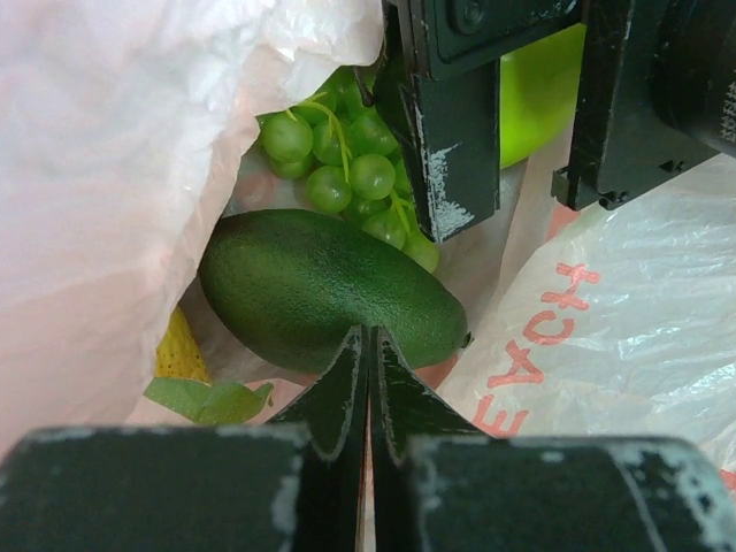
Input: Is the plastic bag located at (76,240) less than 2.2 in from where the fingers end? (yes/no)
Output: no
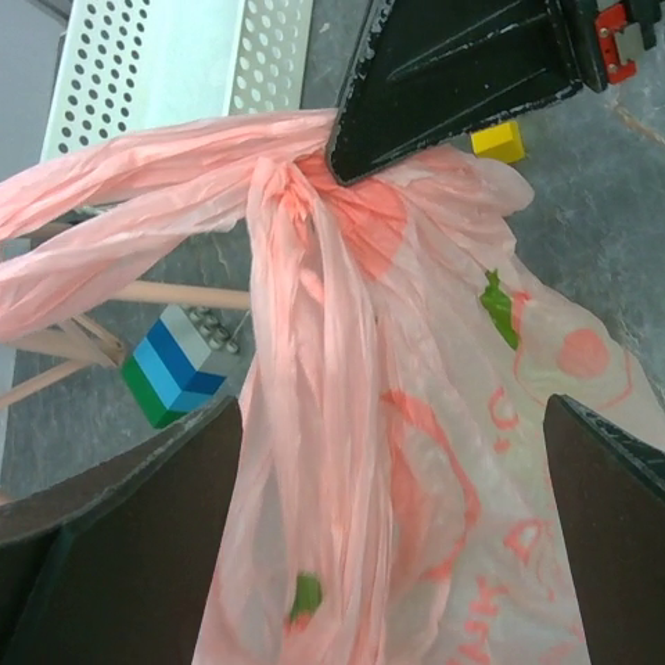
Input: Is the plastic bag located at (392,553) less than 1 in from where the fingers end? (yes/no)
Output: no
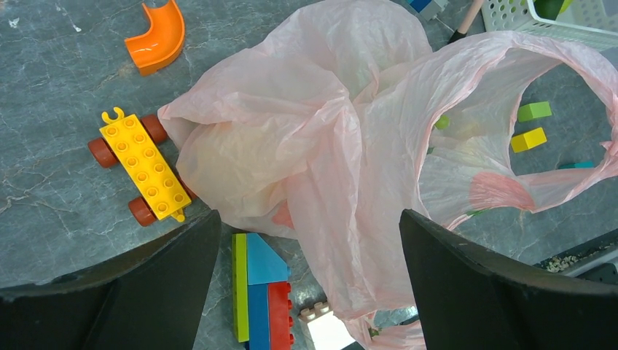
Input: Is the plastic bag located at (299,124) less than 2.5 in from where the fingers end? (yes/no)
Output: no
